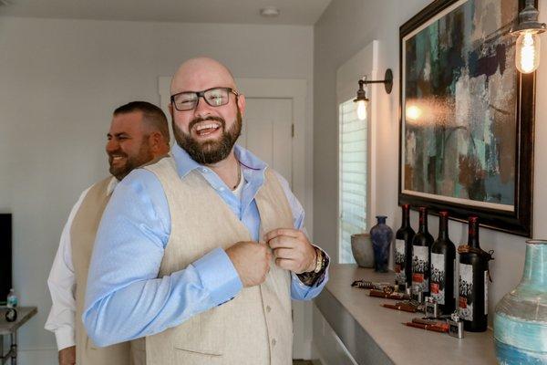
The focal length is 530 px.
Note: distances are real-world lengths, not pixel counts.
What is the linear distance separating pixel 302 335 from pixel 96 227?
2733 mm

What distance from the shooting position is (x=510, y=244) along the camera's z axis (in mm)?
1445

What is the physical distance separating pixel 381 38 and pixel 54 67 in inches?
103

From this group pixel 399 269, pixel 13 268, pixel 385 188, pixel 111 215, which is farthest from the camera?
pixel 13 268

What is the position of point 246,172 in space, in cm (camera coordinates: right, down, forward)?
(-8, -3, 150)

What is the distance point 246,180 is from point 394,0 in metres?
1.34

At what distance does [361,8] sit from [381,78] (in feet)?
1.82

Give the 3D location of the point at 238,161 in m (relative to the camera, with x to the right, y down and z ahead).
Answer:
(-0.10, -0.06, 1.54)

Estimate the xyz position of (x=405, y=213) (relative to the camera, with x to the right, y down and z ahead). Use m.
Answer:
(0.51, 0.12, 2.04)

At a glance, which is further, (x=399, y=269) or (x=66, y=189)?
(x=66, y=189)

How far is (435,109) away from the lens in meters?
1.91

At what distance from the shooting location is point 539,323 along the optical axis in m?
1.04

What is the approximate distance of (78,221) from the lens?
195cm

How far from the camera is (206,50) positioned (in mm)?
4109

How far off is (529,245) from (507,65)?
557mm

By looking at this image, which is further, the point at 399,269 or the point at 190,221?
the point at 399,269

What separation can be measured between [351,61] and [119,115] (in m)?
1.41

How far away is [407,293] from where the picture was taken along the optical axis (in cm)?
186

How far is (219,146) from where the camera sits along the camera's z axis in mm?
1366

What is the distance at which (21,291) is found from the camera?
3.96m

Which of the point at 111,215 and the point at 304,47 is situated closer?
the point at 111,215

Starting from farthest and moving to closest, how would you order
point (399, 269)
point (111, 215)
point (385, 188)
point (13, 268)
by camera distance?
point (13, 268) > point (385, 188) > point (399, 269) > point (111, 215)

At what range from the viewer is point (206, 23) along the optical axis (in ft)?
13.4
